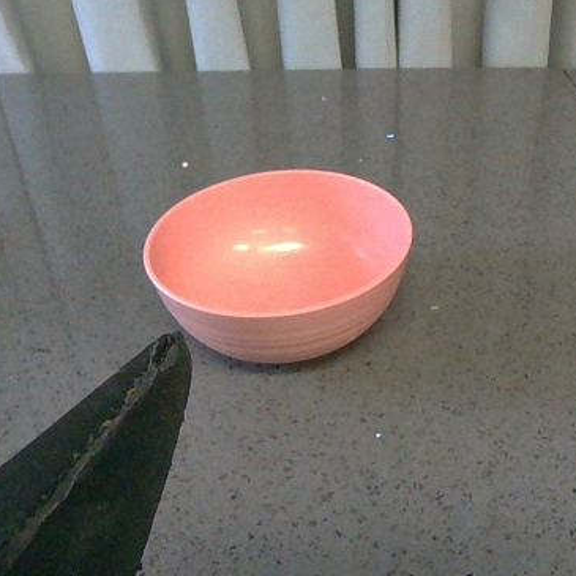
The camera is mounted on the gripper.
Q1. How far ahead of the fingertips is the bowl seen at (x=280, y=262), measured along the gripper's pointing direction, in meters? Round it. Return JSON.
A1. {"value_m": 0.24}

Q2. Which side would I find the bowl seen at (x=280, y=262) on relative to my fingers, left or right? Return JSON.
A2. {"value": "left"}

